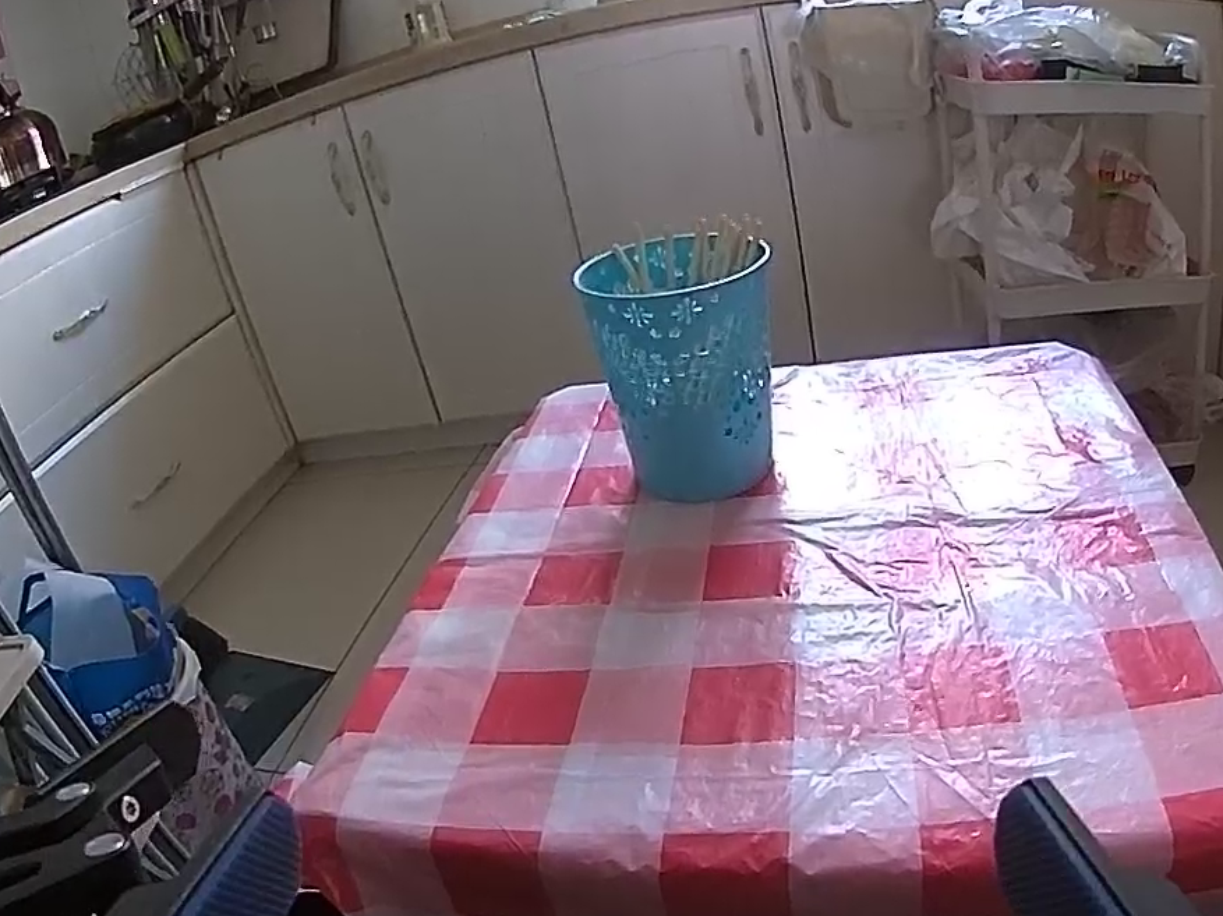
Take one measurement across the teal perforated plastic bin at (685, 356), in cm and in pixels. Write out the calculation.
True size ≈ 10.8 cm
Edges: (604, 368), (770, 368)
Size in the image = 770 − 604 = 166 px
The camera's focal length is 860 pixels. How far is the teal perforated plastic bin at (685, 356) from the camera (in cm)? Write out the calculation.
Distance = focal length × true size ÷ size in the image = 860 × 10.8 ÷ 166 = 56.0 cm
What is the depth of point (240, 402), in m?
1.593
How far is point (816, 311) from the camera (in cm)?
138.6
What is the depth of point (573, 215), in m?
1.366
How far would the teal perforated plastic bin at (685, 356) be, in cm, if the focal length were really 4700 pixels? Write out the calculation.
Distance = focal length × true size ÷ size in the image = 4700 × 10.8 ÷ 166 = 305.8 cm
